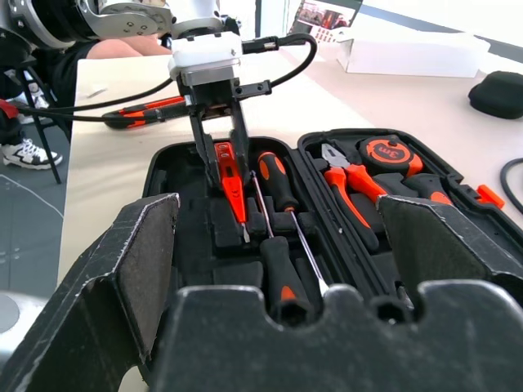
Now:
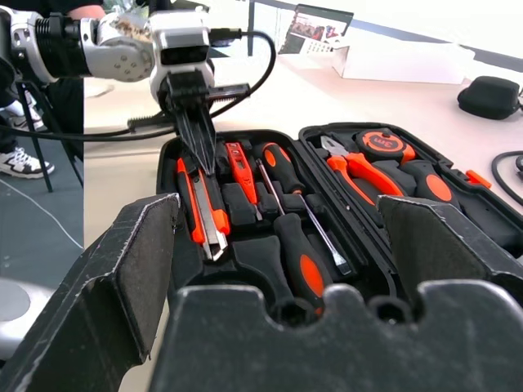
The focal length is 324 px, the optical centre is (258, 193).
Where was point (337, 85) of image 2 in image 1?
[342, 80]
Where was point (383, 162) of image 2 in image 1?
[386, 176]
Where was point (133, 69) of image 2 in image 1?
moved
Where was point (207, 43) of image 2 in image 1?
moved
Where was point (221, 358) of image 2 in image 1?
on the gripper
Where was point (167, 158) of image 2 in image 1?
[156, 168]
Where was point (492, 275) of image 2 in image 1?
on the gripper
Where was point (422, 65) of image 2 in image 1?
[432, 58]
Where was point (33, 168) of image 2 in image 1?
[41, 159]
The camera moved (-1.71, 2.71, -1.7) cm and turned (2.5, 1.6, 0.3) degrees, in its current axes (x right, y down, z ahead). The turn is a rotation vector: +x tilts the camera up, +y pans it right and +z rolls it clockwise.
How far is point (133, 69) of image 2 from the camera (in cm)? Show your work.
In image 1: it moved, so can't triangulate
Depth by eye ~ 34.4 cm
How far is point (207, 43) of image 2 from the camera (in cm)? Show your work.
In image 1: it moved, so can't triangulate
Depth by eye ~ 28.0 cm
